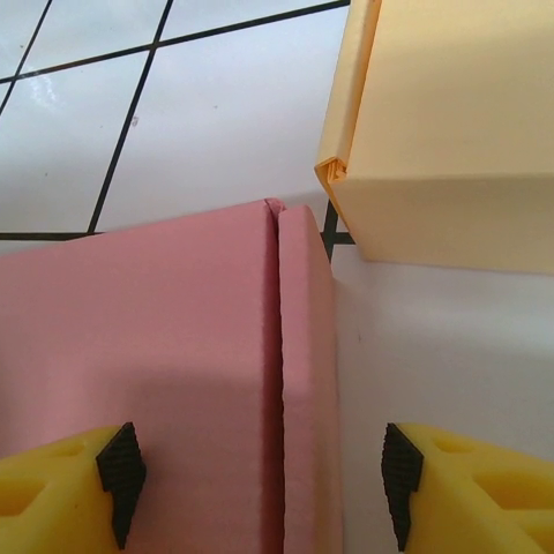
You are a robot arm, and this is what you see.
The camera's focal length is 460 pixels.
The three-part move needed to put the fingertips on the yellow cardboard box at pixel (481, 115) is 43 mm to the right, 62 mm up and 26 mm forward.
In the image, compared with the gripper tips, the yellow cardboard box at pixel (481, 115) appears higher.
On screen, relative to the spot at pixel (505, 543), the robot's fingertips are higher.
